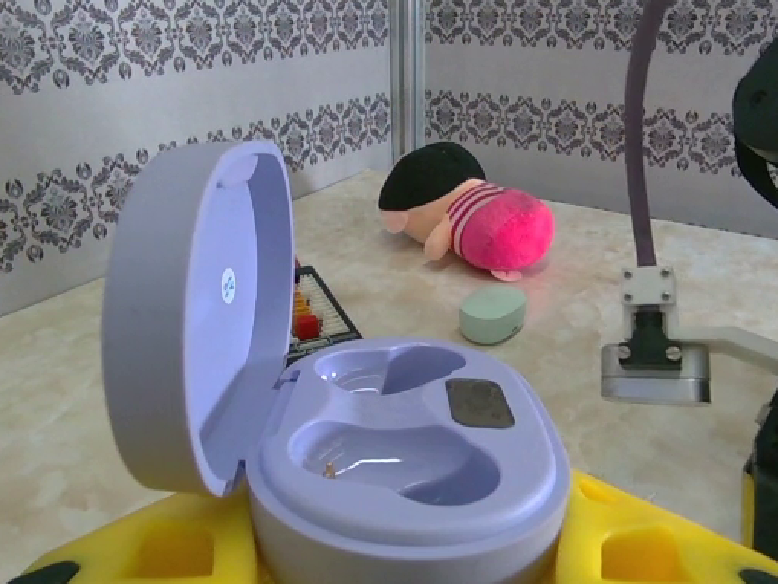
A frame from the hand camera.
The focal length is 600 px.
[request] A robot ignoring depth compares the image sizes of the pink plush toy and the lid. Would it underestimate or overestimate the true size of the pink plush toy relative to the lid?
[reply] Underestimate
[request] If the arm carries something sideways from the lid to the pink plush toy, which direction does it move across the picture, left or right?
[reply] Right
[request] If the pink plush toy were nudged slightly rightward in the image, would it get farther sideways from the lid?
[reply] Yes
[request] In 'the lid is ___ the camera than the pink plush toy', which phrase, farther from or closer to, would make the sentence wrong?
[reply] Farther from
